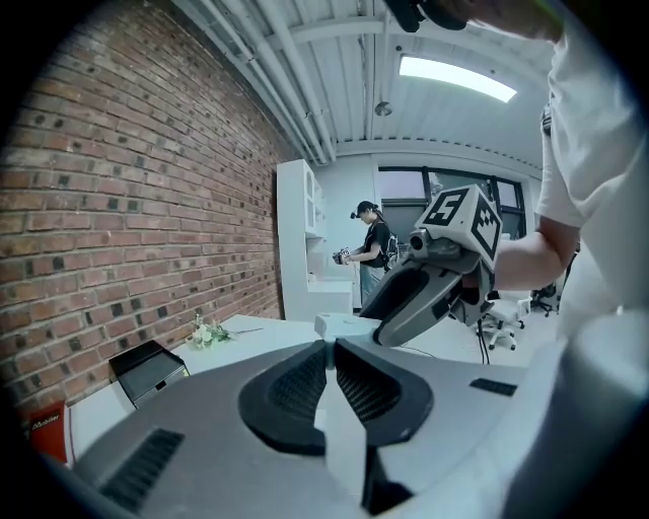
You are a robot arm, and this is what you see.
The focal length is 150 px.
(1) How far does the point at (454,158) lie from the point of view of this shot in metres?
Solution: 1.95
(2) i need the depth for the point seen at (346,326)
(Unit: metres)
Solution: 0.14
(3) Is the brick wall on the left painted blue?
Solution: No, it's reddish-brown.
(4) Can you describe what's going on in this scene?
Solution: A wide-angle view looks past a gripper's dark, ridged fingers at a white table beside a brick wall, with flowers, a black box and a red item on it. Someone in a white top is close by on the right, near a second device bearing a cube with black-and-white markers. In the background, a person in dark clothing and headgear stands near a white cabinet, holding some equipment.
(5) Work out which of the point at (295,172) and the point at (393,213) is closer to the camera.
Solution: point at (295,172)
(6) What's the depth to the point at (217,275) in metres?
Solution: 0.73
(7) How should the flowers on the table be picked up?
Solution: Grip them gently by the stems so the petals aren't crushed.
